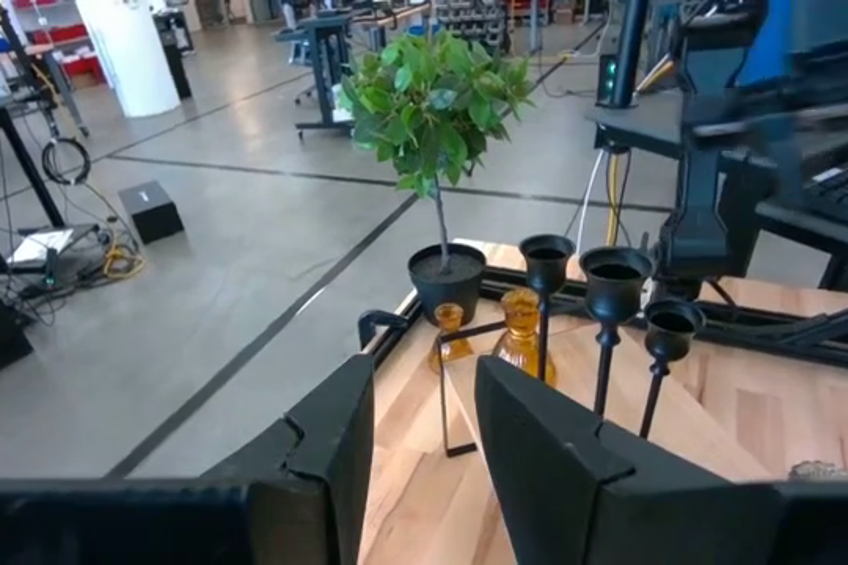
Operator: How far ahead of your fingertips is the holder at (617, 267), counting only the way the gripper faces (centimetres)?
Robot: 13.5 centimetres or so.
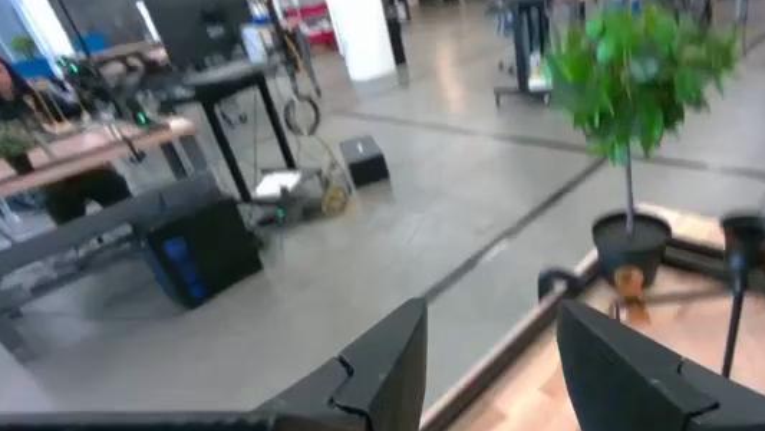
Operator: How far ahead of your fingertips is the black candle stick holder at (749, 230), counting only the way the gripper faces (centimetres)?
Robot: 15.4 centimetres or so.
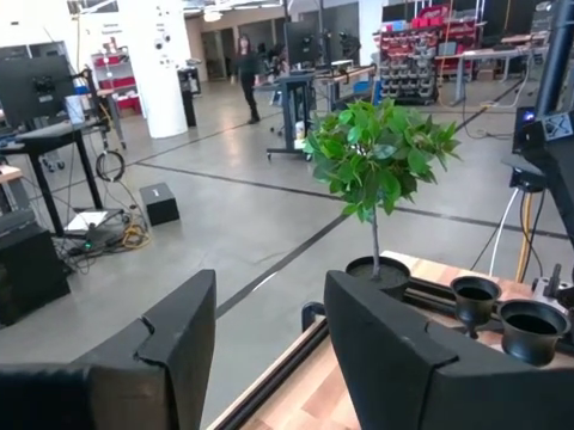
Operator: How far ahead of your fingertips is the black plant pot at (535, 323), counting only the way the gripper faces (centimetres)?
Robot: 8.7 centimetres or so.
